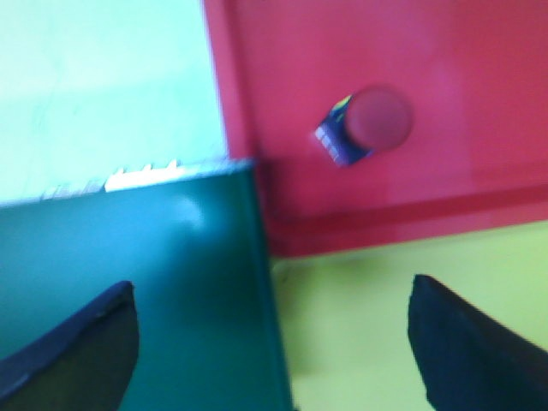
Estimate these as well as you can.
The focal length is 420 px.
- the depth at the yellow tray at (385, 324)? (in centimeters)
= 32
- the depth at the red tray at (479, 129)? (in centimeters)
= 32
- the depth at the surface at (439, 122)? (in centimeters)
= 32
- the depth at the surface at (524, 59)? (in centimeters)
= 33
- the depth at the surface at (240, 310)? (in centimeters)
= 23
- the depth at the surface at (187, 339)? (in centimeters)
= 23
